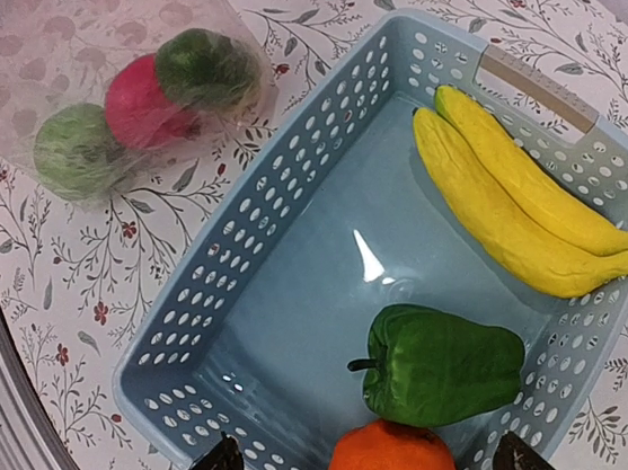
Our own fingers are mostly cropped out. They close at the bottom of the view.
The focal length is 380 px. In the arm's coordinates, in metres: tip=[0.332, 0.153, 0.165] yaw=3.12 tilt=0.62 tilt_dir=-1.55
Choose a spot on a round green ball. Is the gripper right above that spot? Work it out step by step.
Round green ball: at (76, 152)
Where the gripper would land: (373, 390)
Offset right in the picture ≈ -0.215 m
Offset up in the picture ≈ 0.159 m
Picture right, in the arm's axes = (cos(yaw), sin(yaw)) = (cos(3.12), sin(3.12)) = (-1.000, 0.022)
Picture up, in the arm's axes = (-sin(yaw), cos(yaw)) = (-0.022, -1.000)
Move = offset right × picture right + offset up × picture up = -0.215 × (-1.000, 0.022) + 0.159 × (-0.022, -1.000) = (0.212, -0.164) m
Target = tip + move = (0.332, 0.153) + (0.212, -0.164) = (0.544, -0.011) m
Distance to move = √(0.212² + (-0.164)²) = 0.268 m
Lined up (within 0.02 m)? 0.268 ≥ 0.02, so no
